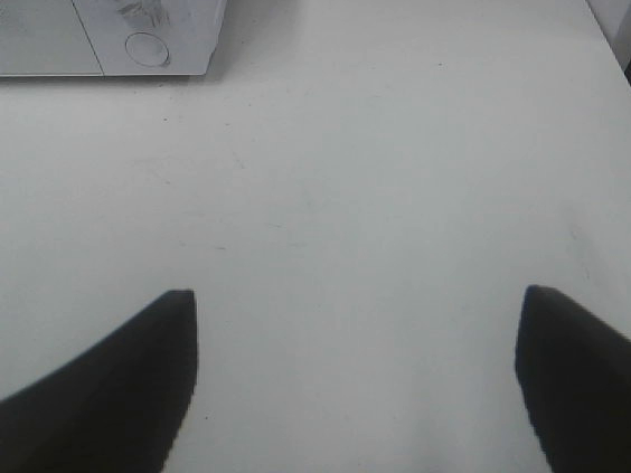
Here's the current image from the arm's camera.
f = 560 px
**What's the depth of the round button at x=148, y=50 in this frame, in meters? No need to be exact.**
roughly 0.48 meters

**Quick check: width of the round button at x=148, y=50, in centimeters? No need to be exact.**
roughly 3 centimeters

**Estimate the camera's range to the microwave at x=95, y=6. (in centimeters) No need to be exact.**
roughly 45 centimeters

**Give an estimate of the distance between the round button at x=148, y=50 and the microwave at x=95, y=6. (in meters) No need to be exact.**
roughly 0.05 meters

